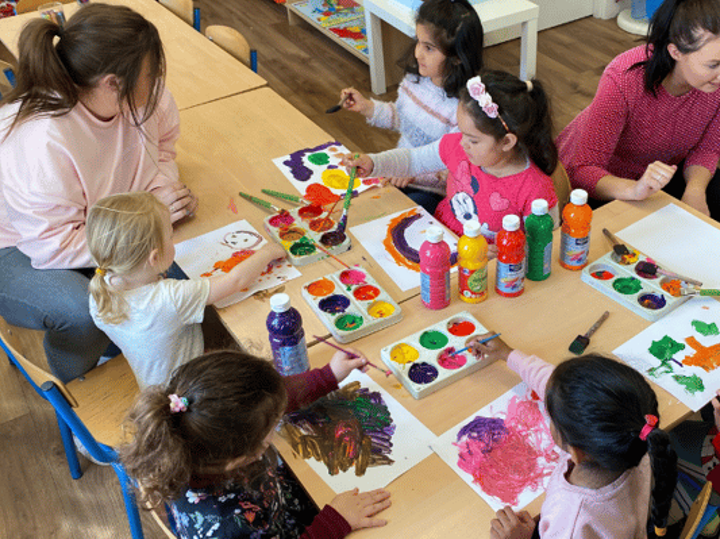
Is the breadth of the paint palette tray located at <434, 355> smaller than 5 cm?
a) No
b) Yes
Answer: a
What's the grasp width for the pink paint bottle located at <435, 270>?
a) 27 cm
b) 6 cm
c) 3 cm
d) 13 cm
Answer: b
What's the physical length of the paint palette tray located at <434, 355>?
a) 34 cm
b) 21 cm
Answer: b
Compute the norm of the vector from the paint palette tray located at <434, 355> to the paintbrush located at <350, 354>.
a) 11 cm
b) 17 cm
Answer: b
